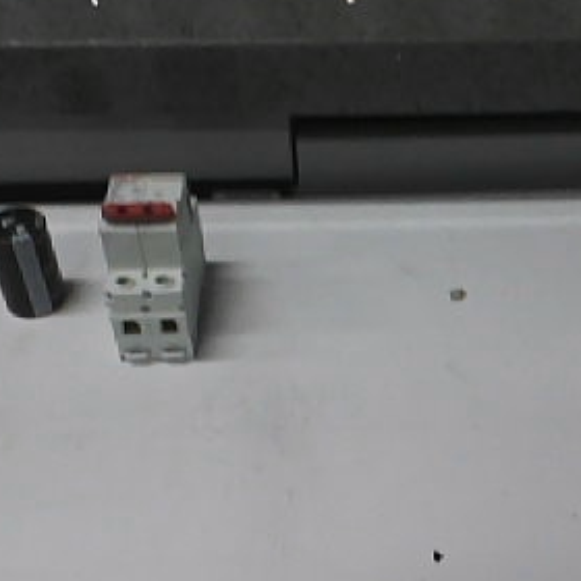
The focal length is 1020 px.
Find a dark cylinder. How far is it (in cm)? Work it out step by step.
Location: (15, 235)
Opposite edges: (7, 207), (40, 317)
Size in the image = sqrt((40 - 7)**2 + (317 - 207)**2) = 115 px
Actual size ~ 5.3 cm
Distance = focal length * actual size / size in the image = 1020 * 5.3 / 115 = 47.0 cm
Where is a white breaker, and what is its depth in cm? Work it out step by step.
Location: (148, 214)
Opposite edges: (145, 176), (163, 360)
Size in the image = sqrt((163 - 145)**2 + (360 - 176)**2) = 185 px
Actual size ~ 8.4 cm
Distance = focal length * actual size / size in the image = 1020 * 8.4 / 185 = 46.3 cm
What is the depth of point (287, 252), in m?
0.542
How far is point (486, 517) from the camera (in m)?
0.415
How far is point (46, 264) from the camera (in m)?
0.495
